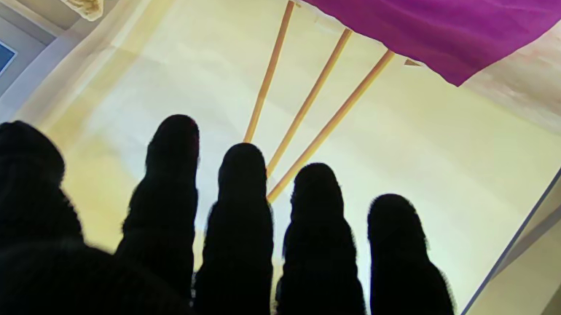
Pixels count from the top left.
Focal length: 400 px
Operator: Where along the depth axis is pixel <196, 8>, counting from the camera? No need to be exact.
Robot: Roughly 0.63 metres.
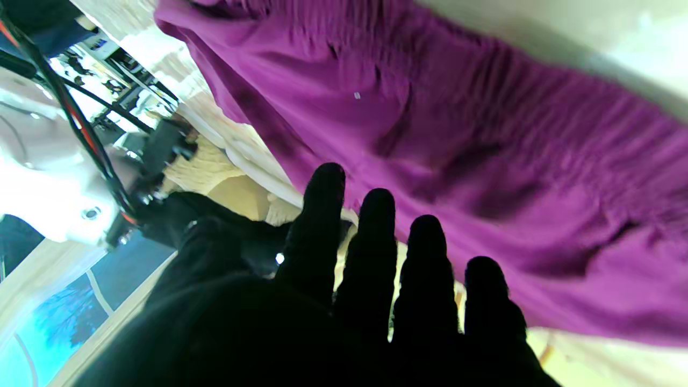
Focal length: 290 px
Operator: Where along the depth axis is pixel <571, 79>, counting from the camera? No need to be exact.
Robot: Roughly 0.10 metres.
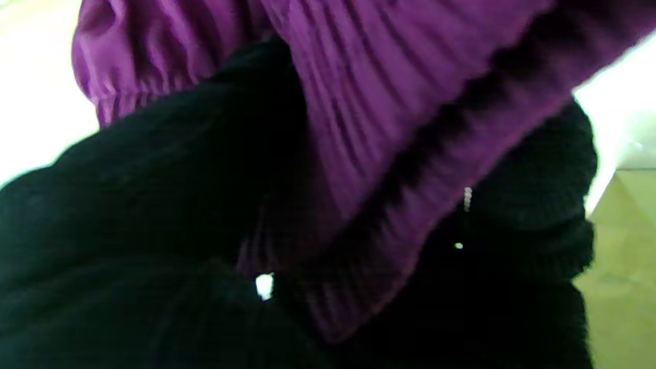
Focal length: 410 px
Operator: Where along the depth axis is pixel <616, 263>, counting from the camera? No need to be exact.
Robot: Roughly 0.19 metres.
